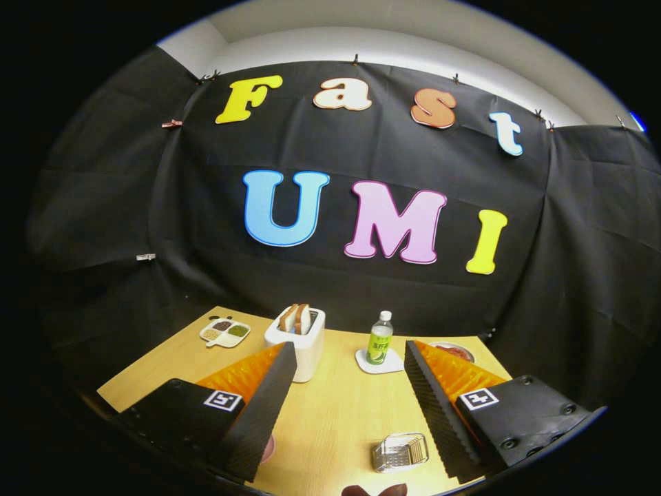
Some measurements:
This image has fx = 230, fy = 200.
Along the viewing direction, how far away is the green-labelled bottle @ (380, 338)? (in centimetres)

Roughly 58 centimetres from the viewpoint.

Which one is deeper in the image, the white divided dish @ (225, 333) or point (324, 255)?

Point (324, 255) is the more distant one.

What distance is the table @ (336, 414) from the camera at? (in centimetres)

The camera is 38 centimetres from the table @ (336, 414).

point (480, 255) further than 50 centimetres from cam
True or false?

true

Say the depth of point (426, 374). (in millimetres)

Its depth is about 90 millimetres.

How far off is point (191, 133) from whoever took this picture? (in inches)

It's 34 inches away.

